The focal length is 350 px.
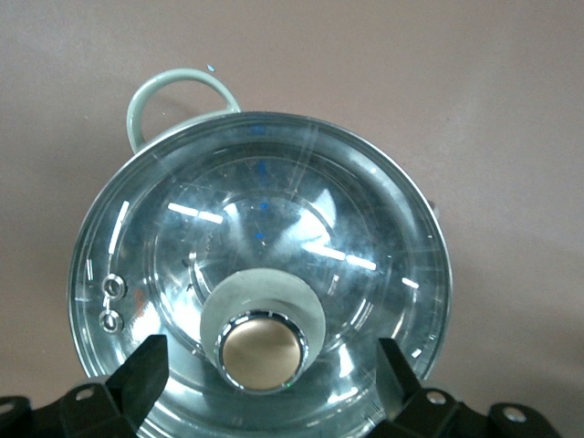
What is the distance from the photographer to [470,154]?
1.156ft

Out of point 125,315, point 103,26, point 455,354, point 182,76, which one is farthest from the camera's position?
point 455,354

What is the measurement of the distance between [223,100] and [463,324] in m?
0.338

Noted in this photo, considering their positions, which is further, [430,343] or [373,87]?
[373,87]

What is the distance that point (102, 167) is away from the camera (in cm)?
33.1

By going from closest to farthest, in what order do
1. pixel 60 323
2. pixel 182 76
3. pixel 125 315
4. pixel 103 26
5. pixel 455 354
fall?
1. pixel 182 76
2. pixel 125 315
3. pixel 103 26
4. pixel 60 323
5. pixel 455 354

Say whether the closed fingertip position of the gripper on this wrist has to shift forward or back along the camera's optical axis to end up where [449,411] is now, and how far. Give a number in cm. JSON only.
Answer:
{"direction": "back", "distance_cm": 6.5}

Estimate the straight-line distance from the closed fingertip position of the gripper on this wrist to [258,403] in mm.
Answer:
88

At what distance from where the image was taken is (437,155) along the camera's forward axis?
1.149 ft

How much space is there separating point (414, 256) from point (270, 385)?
0.123 m

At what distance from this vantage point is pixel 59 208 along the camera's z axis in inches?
13.14

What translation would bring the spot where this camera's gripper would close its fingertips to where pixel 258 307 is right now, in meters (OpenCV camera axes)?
(-0.006, -0.023, 0.000)

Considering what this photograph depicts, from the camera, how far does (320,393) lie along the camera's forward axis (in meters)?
0.231

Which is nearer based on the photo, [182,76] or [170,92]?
[182,76]

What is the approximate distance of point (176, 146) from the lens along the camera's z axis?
0.201 m

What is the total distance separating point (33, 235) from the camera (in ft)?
1.102

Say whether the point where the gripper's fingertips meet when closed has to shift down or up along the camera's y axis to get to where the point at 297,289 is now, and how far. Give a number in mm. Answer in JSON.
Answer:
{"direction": "up", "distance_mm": 28}

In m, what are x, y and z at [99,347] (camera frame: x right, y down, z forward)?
(-0.124, 0.079, 0.222)

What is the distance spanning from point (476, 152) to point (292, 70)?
200 mm

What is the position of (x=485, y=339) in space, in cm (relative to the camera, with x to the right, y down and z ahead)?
(20.9, 12.8, 38.4)

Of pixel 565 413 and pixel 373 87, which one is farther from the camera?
pixel 565 413

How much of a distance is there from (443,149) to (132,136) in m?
0.283

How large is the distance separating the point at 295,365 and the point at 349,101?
10.07 inches

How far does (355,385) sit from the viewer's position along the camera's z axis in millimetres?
233

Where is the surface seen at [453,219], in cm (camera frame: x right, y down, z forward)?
(16.3, -0.4, 36.1)

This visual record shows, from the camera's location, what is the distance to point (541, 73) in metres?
0.346

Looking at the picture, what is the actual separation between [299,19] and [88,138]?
0.224 metres
